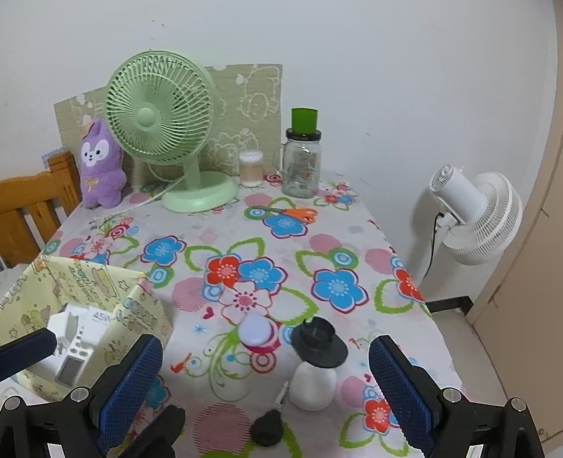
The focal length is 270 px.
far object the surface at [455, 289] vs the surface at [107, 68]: The surface at [455, 289]
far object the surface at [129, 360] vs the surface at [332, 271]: The surface at [332, 271]
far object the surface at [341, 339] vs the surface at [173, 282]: The surface at [173, 282]
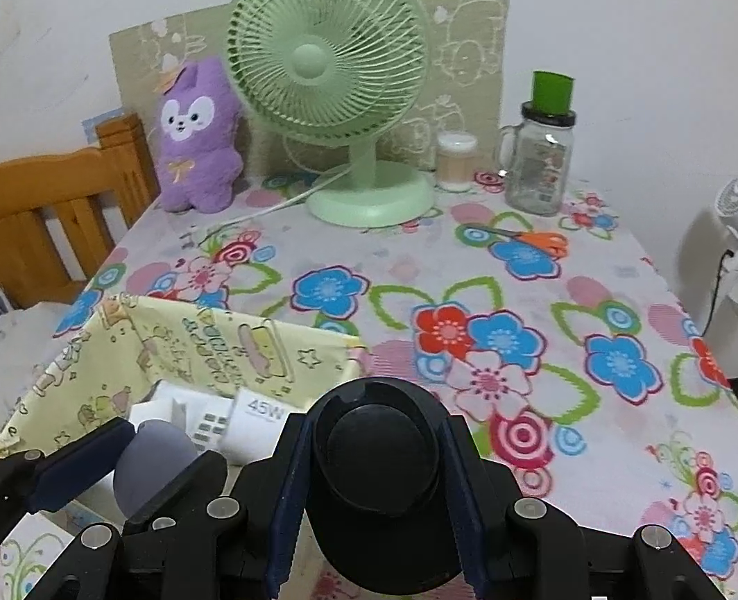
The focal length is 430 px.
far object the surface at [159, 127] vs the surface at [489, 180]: The surface at [489, 180]
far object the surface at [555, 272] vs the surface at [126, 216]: The surface at [126, 216]
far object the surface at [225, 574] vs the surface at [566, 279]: The surface at [566, 279]
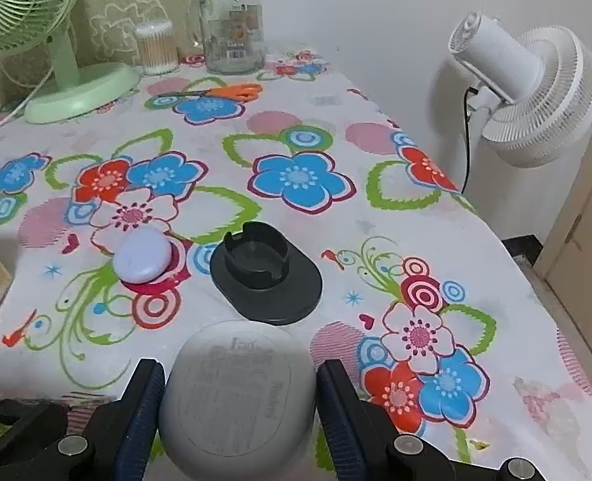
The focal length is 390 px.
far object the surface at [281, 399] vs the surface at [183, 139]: The surface at [183, 139]
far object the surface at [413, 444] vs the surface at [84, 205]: The surface at [84, 205]
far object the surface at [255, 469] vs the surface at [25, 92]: The surface at [25, 92]
